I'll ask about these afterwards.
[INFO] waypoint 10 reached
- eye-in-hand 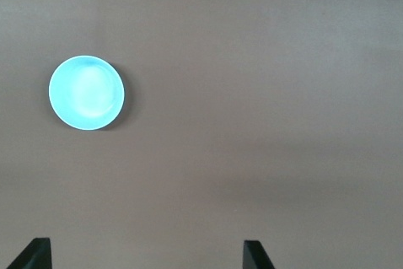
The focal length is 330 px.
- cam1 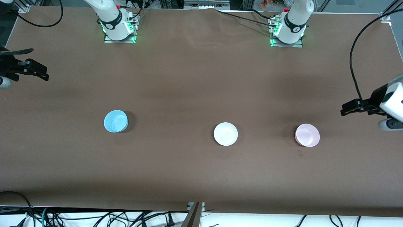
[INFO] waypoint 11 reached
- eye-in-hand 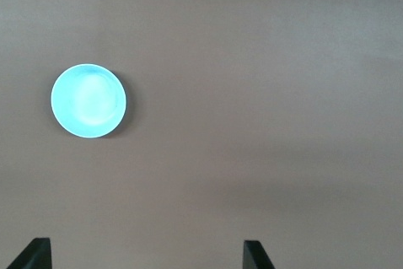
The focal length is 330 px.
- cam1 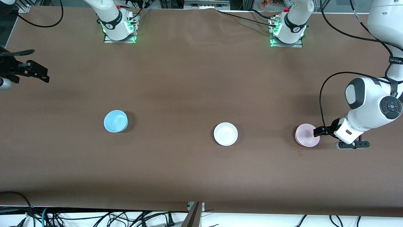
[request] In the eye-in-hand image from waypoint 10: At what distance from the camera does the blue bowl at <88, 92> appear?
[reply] Around 22.1in
